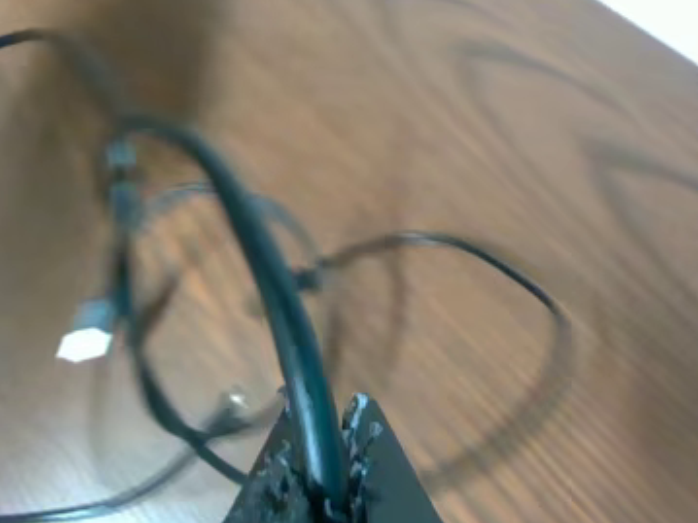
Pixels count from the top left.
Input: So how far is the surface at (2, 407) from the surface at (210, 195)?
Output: Around 0.17m, point to point.
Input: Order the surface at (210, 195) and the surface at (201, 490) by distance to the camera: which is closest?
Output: The surface at (201, 490) is closer to the camera.
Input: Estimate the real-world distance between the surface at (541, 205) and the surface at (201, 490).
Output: Just about 0.25m.
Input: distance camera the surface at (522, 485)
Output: Approximately 0.32m.
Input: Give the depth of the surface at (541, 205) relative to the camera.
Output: 0.38m or so.
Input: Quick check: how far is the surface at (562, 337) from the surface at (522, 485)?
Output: Just about 0.08m.
